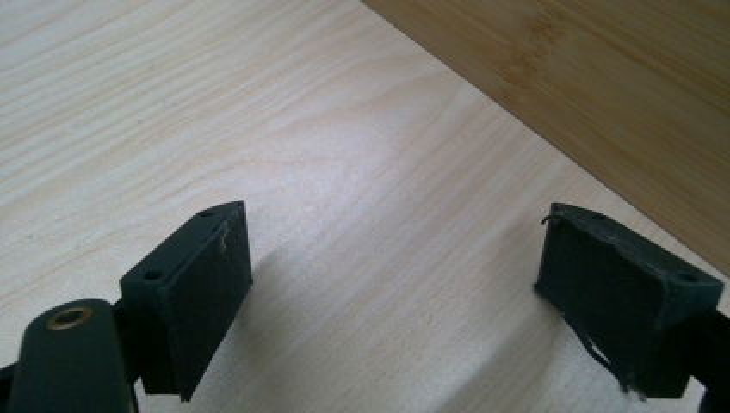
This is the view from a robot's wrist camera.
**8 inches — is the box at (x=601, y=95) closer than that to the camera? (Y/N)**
Y.

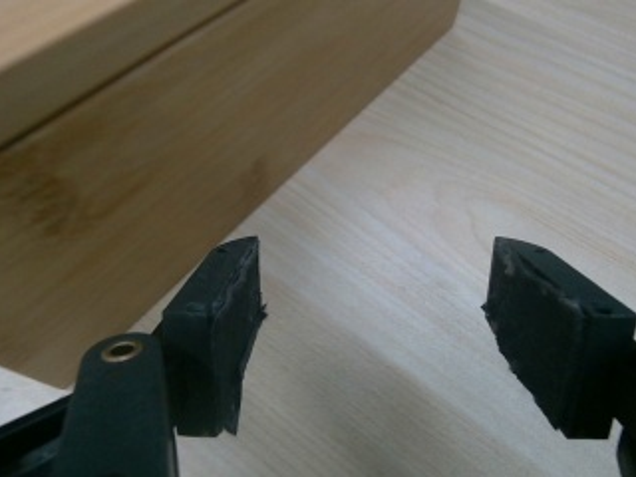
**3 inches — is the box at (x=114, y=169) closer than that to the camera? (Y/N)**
N.

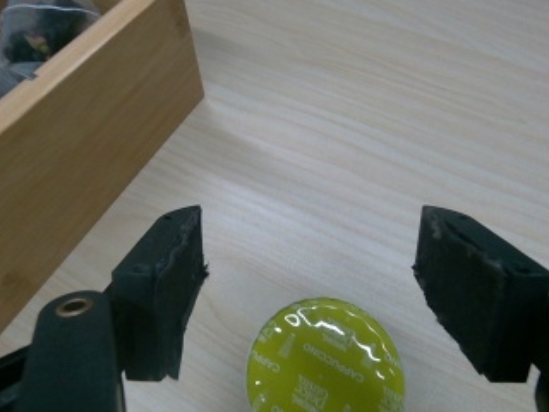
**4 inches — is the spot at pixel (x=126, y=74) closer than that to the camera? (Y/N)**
N.

